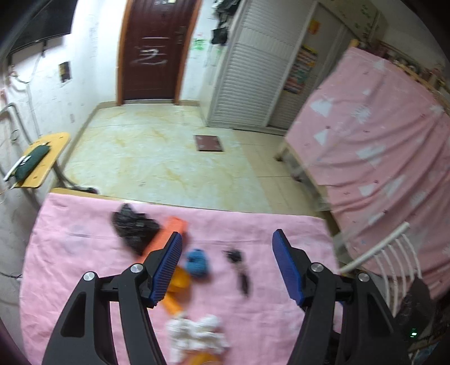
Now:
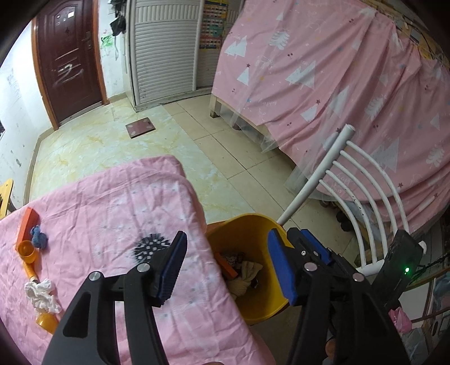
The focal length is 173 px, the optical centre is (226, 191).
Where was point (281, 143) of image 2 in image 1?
[334, 208]
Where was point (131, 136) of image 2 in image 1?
[198, 149]
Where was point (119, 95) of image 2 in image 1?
[192, 101]
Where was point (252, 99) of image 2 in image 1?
[322, 160]
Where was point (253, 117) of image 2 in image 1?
[317, 176]
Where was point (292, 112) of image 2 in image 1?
[352, 184]
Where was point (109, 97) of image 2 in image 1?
[181, 99]
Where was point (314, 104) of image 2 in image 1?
[372, 183]
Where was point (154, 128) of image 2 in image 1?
[222, 150]
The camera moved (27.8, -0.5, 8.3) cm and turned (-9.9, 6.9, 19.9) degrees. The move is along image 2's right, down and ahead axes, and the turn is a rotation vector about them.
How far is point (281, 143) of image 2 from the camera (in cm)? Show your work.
In image 1: (334, 208)
Lens distortion: too large to triangulate
Depth by eye ≈ 115.3 cm
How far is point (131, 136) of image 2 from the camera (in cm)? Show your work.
In image 1: (198, 149)
Lens distortion: too large to triangulate
Depth by eye ≈ 140.5 cm
